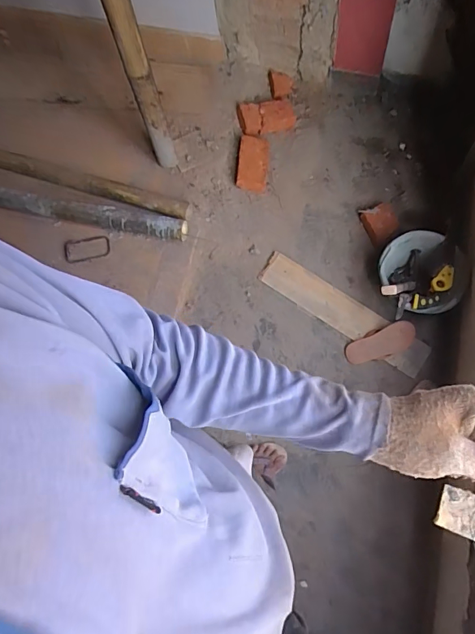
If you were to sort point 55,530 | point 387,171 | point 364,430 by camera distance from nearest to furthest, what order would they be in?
point 55,530
point 364,430
point 387,171

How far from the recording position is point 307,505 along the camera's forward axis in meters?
1.24

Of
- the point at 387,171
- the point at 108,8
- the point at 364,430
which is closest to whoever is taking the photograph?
the point at 364,430

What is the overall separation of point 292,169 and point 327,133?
212mm

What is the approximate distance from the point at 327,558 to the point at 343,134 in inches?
57.55

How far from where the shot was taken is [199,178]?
5.286 feet

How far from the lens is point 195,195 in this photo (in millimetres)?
1637

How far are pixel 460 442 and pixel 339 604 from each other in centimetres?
106.3

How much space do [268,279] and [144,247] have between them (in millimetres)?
441

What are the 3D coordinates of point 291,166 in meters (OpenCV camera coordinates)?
(0.216, -0.558, 1.608)

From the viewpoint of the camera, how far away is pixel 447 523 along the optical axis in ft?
2.58

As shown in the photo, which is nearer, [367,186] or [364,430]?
[364,430]

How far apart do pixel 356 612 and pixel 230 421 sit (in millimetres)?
1027

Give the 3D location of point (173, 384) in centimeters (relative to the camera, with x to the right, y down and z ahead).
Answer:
(-5.0, 5.8, 37.2)

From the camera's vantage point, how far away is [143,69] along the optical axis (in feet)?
4.14

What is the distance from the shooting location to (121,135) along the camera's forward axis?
1720 millimetres

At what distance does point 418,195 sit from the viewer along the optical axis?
1.50 metres

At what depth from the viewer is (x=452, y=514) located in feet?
2.59

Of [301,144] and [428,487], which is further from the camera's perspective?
[301,144]

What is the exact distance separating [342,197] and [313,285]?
14.87 inches

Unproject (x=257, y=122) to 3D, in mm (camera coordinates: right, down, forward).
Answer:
(92, -741, 1673)

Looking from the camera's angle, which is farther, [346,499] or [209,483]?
[346,499]

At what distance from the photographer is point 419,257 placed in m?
1.37
